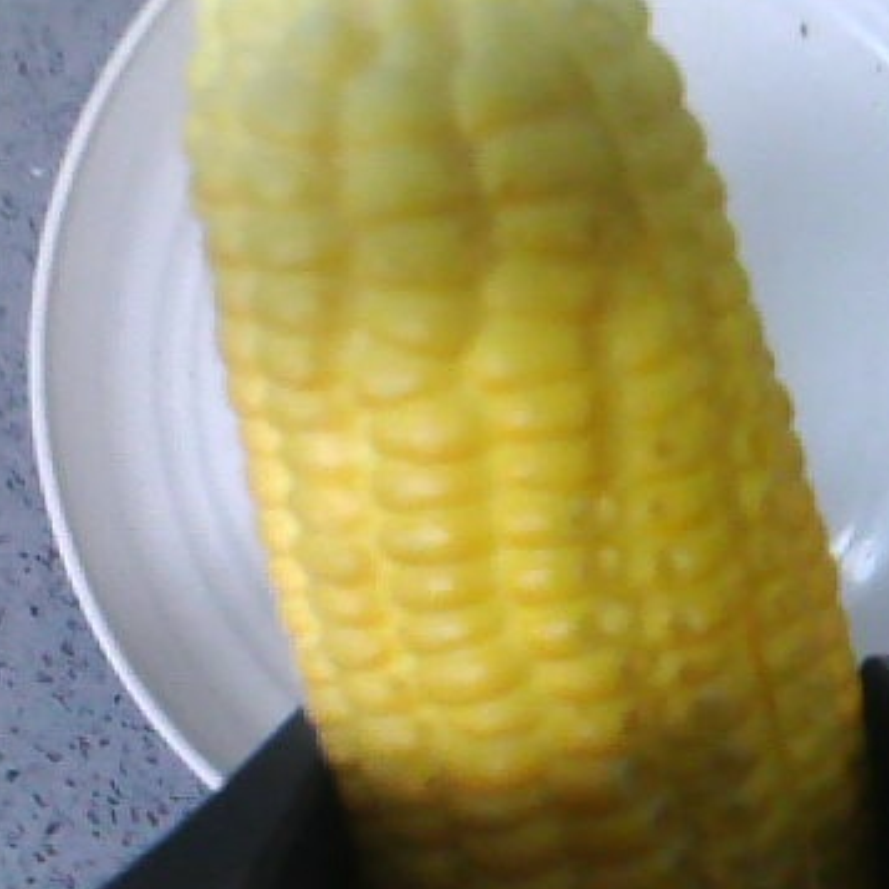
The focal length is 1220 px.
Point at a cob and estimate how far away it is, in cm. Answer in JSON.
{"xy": [544, 534], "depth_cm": 8.7}
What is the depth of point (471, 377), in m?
0.085
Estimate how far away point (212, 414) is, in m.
0.238
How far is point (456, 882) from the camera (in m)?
0.094
